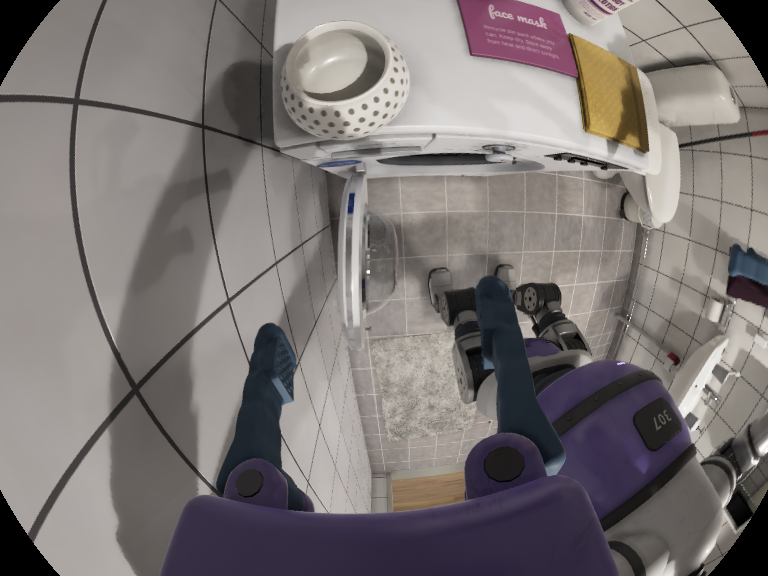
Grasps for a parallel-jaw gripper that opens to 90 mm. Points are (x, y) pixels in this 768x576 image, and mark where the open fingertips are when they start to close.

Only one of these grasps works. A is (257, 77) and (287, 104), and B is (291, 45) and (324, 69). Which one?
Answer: B

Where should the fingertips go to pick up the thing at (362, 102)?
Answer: [[370, 72], [415, 58]]

